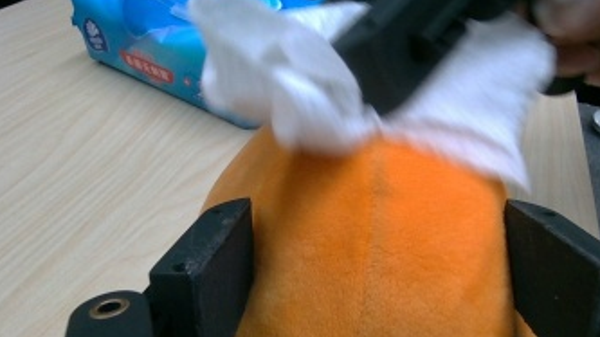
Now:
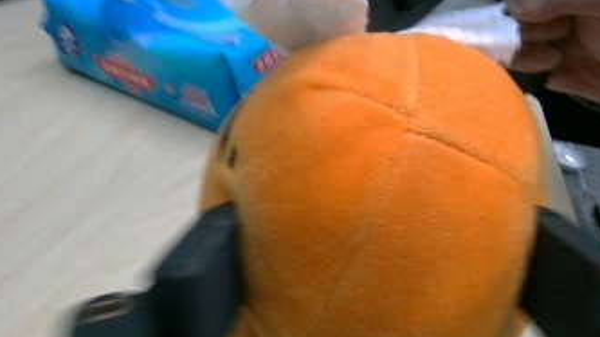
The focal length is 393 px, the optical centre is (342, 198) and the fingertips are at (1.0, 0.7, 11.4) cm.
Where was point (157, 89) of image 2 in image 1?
[177, 82]
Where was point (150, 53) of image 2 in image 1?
[168, 49]
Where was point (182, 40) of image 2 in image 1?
[197, 37]
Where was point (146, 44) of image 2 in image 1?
[164, 40]
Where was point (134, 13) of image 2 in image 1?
[152, 8]
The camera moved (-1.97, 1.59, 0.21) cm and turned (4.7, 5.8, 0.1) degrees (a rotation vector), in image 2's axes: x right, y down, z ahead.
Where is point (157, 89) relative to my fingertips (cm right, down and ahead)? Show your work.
Match in image 1: (177, 82)
Lens distortion: small
Without the rotation = (177, 82) rotated by (-4.7, -5.8, -0.1) degrees = (132, 112)
Disparity in x = 132 - 157 = -25 px
Pixels from centre = 132 - 342 = -210 px
Depth = (focal length × move right - pixels from centre × move ahead) / disparity = (393 × (-1.97) - (-210) × 0.21) / (-25) = (-774.21 - (-44.1)) / (-25) = -730.11 / (-25) = 29.2 cm
Right of the camera = (x - centre x) × depth / focal length = (157 - 342) × 29.2 / 393 = -13.7 cm
Down from the camera = (y - centre y) × depth / focal length = (89 - 198) × 29.2 / 393 = -8.1 cm
From the fingertips = (right, down, depth) - fingertips = (-13.7, -8.1, 29.2) - (1.0, 0.7, 11.4) = (-14.7, -8.8, 17.8) cm
Is that point where the fingertips would close? no
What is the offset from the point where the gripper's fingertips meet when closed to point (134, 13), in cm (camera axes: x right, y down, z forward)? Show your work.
Match in image 1: (152, 8)
Lens distortion: small
Without the rotation = (152, 8) rotated by (-4.7, -5.8, -0.1) degrees = (108, 38)
Disparity in x = 108 - 134 = -26 px
Pixels from centre = 108 - 342 = -234 px
Depth = (focal length × move right - pixels from centre × move ahead) / disparity = (393 × (-1.97) - (-234) × 0.21) / (-26) = (-774.21 - (-49.14)) / (-26) = -725.07 / (-26) = 27.9 cm
Right of the camera ≈ -15.0 cm
Down from the camera ≈ -13.3 cm
From the fingertips = (right, down, depth) - fingertips = (-15.0, -13.3, 27.9) - (1.0, 0.7, 11.4) = (-16.0, -14.0, 16.5) cm
Is that point where the fingertips would close? no
